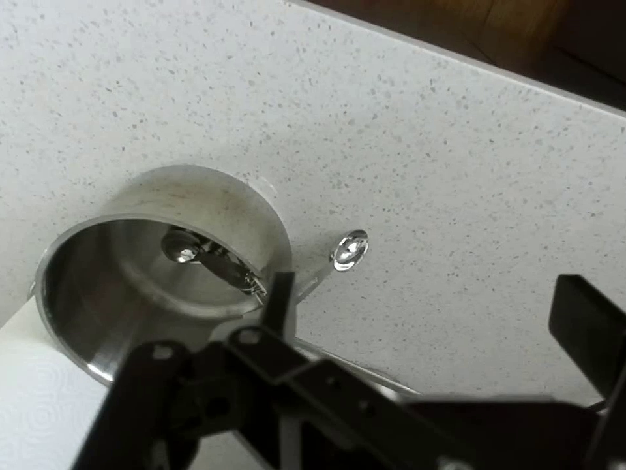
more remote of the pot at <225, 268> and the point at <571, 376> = point at <571, 376>
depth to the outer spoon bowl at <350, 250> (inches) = 16
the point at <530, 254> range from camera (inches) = 16
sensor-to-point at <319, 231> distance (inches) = 16
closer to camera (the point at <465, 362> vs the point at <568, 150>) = point at <568, 150>
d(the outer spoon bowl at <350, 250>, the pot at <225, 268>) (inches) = 4
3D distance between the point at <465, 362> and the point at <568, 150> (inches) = 9
